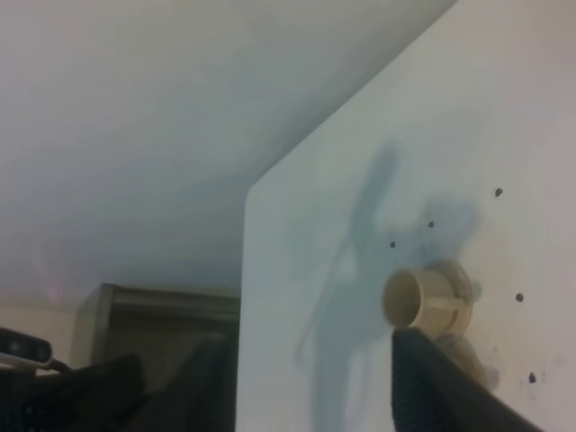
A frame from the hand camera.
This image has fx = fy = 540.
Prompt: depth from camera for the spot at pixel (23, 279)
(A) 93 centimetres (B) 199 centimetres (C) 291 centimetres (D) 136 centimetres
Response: D

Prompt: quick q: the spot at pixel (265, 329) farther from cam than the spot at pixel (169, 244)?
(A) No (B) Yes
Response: A

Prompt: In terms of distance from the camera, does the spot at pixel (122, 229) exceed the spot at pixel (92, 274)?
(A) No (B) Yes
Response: A

